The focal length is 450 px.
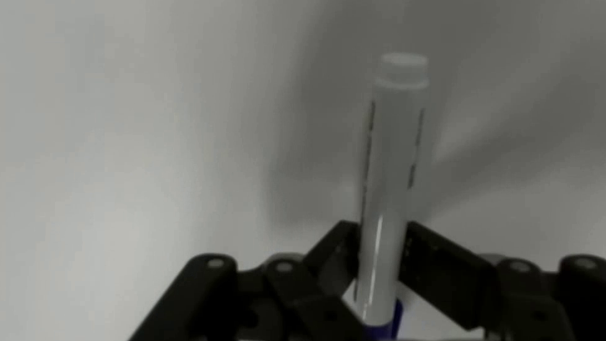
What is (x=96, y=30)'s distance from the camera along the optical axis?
149 mm

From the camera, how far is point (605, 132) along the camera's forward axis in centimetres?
16.6

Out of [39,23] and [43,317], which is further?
[43,317]

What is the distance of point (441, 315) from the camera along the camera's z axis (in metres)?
0.112

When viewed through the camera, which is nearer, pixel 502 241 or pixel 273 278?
pixel 273 278

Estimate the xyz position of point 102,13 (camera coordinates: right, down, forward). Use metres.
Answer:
(-0.064, -0.050, 0.146)

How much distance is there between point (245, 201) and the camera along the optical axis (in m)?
0.179

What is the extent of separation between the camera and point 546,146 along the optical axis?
168 mm

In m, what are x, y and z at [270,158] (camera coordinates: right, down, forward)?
(-0.012, -0.004, 0.171)

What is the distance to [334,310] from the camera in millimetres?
99

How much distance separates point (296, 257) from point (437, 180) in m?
0.069

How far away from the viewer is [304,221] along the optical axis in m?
0.184

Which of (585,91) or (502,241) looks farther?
(502,241)

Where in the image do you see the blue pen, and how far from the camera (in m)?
[388, 194], 0.145 m

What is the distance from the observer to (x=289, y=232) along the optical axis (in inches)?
7.34

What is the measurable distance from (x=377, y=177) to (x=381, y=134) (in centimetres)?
1.4

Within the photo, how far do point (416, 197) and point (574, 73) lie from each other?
68mm
